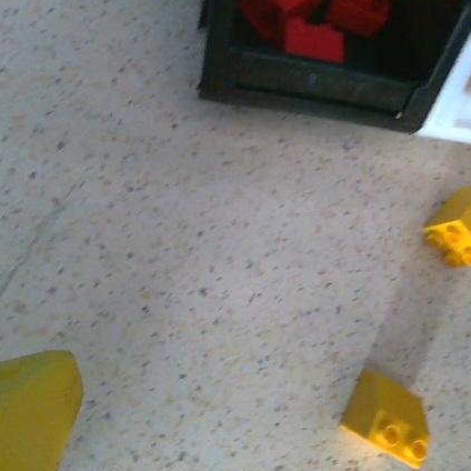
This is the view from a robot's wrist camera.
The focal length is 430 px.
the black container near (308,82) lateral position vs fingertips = right: 7 mm
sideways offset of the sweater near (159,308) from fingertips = not in frame
